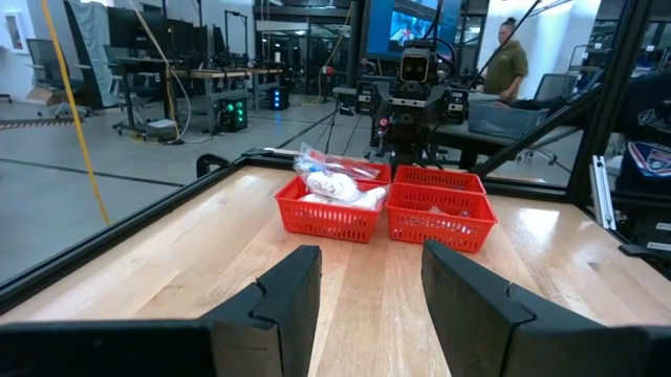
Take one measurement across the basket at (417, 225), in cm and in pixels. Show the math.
Physical span ≈ 14.0 cm
Edges: (388, 208), (492, 226)
Span in pixels = √((492 − 388)² + (226 − 208)²) = 106 px
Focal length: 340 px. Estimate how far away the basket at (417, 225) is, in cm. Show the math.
Depth = focal length × physical span ÷ span in pixels = 340 × 14.0 ÷ 106 = 44.9 cm
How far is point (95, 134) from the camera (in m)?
4.27
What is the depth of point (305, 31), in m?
5.17
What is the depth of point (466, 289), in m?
0.07
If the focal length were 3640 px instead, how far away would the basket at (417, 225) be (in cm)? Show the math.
Depth = focal length × physical span ÷ span in pixels = 3640 × 14.0 ÷ 106 = 480.8 cm
